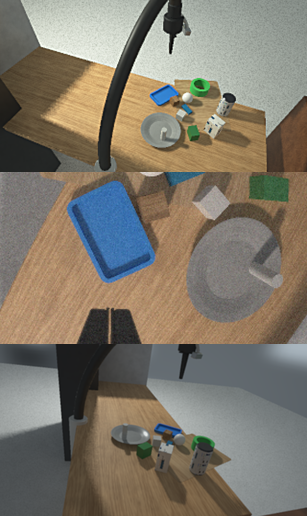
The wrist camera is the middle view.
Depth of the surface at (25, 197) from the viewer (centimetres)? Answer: approximately 99.0 centimetres
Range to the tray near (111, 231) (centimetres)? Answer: approximately 39.5 centimetres
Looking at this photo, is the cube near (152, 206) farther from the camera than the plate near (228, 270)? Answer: no
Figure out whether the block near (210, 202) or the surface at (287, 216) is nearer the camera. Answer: the block near (210, 202)
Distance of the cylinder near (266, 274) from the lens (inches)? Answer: approximately 15.6 inches
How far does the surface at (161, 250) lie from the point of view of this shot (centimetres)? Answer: approximately 41.9 centimetres
